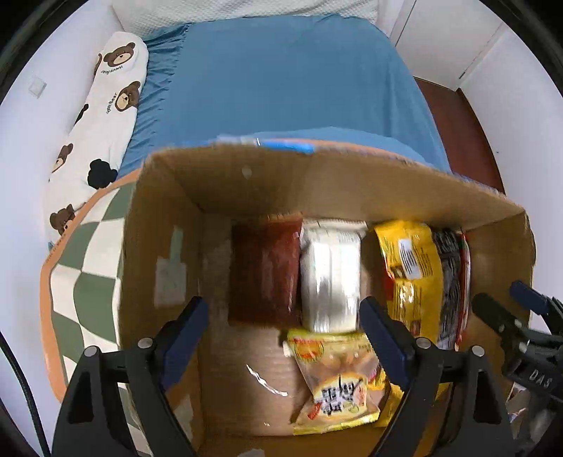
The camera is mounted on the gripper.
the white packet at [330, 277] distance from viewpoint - 6.1 inches
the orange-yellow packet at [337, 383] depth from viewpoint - 5.1 inches
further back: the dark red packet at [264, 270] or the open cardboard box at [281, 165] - The dark red packet
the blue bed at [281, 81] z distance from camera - 23.3 inches
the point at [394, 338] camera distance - 2.8 inches
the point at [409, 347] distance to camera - 2.5 inches
